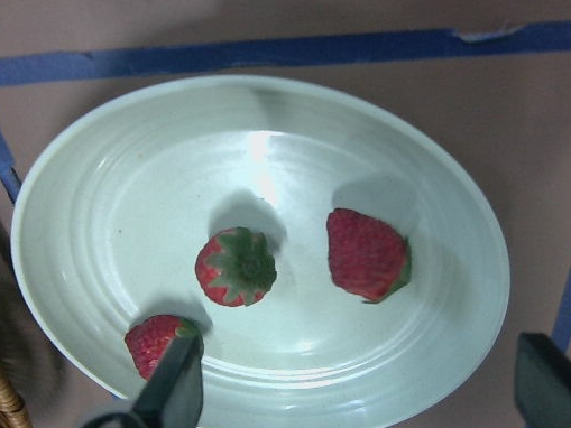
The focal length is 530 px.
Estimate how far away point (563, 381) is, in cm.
11.5
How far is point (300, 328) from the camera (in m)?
0.249
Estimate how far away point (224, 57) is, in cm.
17.6
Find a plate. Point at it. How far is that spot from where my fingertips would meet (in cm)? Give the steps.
Where the fingertips would meet: at (357, 345), depth ≈ 15.9 cm
Plate: at (110, 196), depth ≈ 20.3 cm
Ahead = object depth − fingertip depth = 20.3 − 15.9 = 4.4 cm
Right of the fingertips ≈ -9.3 cm
Down from the fingertips ≈ -4.7 cm
Straight-line distance = √(ahead² + right² + down²) = √(4.4² + (-9.3)² + (-4.7)²) = 11.3 cm
